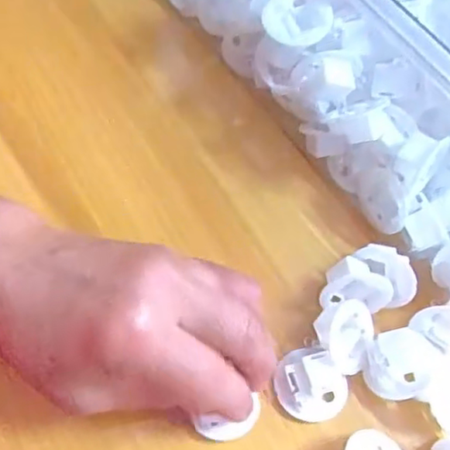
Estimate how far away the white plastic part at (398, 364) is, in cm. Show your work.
Edges: (364, 365), (440, 365)
True size ≈ 3.5 cm
Apparent size = 440 - 364 = 76 px
Focal length ≈ 620 px
Distance = focal length * true size / apparent size = 620 * 3.5 / 76 = 28.6 cm
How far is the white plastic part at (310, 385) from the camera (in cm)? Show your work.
Edges: (273, 385), (347, 385)
True size ≈ 3.4 cm
Apparent size = 347 - 273 = 74 px
Distance = focal length * true size / apparent size = 620 * 3.4 / 74 = 28.5 cm
